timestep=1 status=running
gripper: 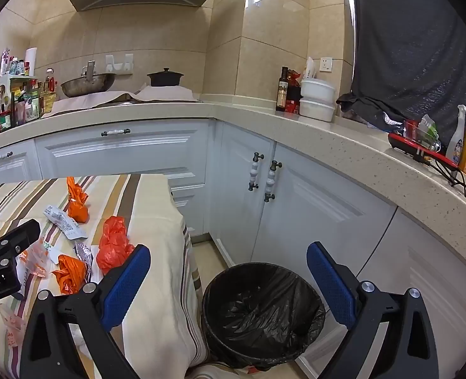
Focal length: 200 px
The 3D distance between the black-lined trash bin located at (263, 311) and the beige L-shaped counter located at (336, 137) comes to 0.44 metres.
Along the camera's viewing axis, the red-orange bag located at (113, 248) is 0.19 metres out.
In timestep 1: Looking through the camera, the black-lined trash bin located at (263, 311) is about 0.43 metres away.
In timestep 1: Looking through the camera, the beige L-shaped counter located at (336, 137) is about 0.30 metres away.
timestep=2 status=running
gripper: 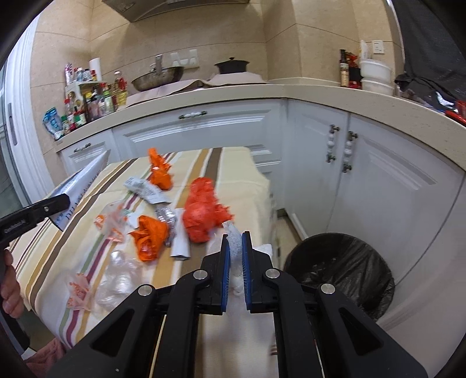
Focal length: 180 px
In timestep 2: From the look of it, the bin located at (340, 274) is 0.38 metres from the camera.
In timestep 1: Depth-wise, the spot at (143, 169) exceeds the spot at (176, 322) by 0.58 metres.
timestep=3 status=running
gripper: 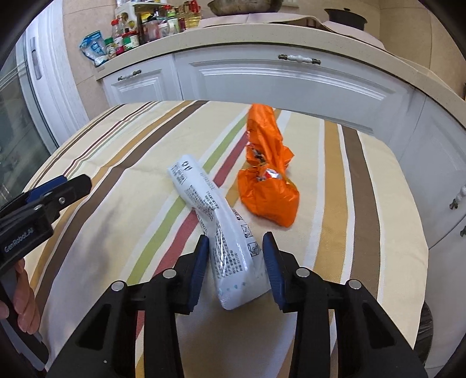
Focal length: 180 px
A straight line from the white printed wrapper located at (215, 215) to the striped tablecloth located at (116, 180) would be 0.16 metres long.
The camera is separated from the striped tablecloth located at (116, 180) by 0.19 metres.
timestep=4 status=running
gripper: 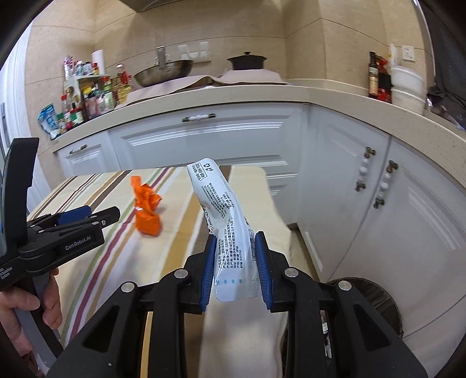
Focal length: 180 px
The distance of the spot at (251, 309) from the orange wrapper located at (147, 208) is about 0.19 metres.
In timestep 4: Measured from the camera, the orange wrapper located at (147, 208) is 0.24 metres away.
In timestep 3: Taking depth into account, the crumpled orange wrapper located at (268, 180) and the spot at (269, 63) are 0.48 metres apart.
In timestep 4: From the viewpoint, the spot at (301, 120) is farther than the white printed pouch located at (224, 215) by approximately 0.49 metres.
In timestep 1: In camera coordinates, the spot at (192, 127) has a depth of 0.77 metres.
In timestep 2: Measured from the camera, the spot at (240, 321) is 0.13 metres away.
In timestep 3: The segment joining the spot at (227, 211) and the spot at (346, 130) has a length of 0.25 metres.
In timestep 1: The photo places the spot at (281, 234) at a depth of 0.52 metres.
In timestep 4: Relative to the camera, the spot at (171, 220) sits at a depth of 0.26 metres.
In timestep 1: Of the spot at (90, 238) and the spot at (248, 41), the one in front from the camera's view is the spot at (90, 238).
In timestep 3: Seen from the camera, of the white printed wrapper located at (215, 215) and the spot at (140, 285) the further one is the white printed wrapper located at (215, 215).
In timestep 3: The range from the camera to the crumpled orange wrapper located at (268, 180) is 0.11 metres.
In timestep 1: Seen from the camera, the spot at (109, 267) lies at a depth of 0.18 metres.
